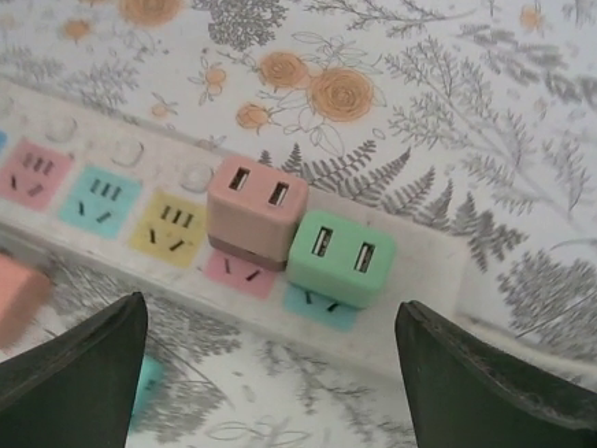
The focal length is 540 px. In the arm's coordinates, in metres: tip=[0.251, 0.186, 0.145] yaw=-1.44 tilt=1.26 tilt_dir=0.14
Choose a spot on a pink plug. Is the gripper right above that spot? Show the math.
Pink plug: at (258, 207)
Spot straight below the gripper: (283, 381)
Offset right in the image ≈ -0.008 m
Offset up in the image ≈ 0.059 m
Image right, in the arm's axes = (cos(yaw), sin(yaw)) = (cos(-1.44), sin(-1.44)) = (0.130, -0.991)
Image up, in the arm's axes = (-sin(yaw), cos(yaw)) = (0.991, 0.130)
Move = offset right × image right + offset up × image up = -0.008 × (0.130, -0.991) + 0.059 × (0.991, 0.130) = (0.057, 0.016) m
Goal = tip + move = (0.251, 0.186) + (0.057, 0.016) = (0.308, 0.202) m
Distance to move = √(0.057² + 0.016²) = 0.059 m
Lined up (within 0.02 m)? 0.059 ≥ 0.02, so no
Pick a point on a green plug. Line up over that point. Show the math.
Green plug: at (340, 259)
Spot straight below the gripper: (283, 381)
Offset right in the image ≈ 0.025 m
Offset up in the image ≈ 0.037 m
Image right, in the arm's axes = (cos(yaw), sin(yaw)) = (cos(-1.44), sin(-1.44)) = (0.130, -0.991)
Image up, in the arm's axes = (-sin(yaw), cos(yaw)) = (0.991, 0.130)
Move = offset right × image right + offset up × image up = 0.025 × (0.130, -0.991) + 0.037 × (0.991, 0.130) = (0.040, -0.020) m
Goal = tip + move = (0.251, 0.186) + (0.040, -0.020) = (0.291, 0.166) m
Distance to move = √(0.040² + (-0.020)²) = 0.045 m
Lined up already (within 0.02 m)? 0.045 ≥ 0.02, so no
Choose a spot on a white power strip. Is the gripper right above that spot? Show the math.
White power strip: at (427, 288)
Spot straight below the gripper: (283, 381)
Offset right in the image ≈ 0.070 m
Offset up in the image ≈ 0.039 m
Image right, in the arm's axes = (cos(yaw), sin(yaw)) = (cos(-1.44), sin(-1.44)) = (0.130, -0.991)
Image up, in the arm's axes = (-sin(yaw), cos(yaw)) = (0.991, 0.130)
Move = offset right × image right + offset up × image up = 0.070 × (0.130, -0.991) + 0.039 × (0.991, 0.130) = (0.048, -0.064) m
Goal = tip + move = (0.251, 0.186) + (0.048, -0.064) = (0.299, 0.122) m
Distance to move = √(0.048² + (-0.064)²) = 0.080 m
Lined up (within 0.02 m)? 0.080 ≥ 0.02, so no
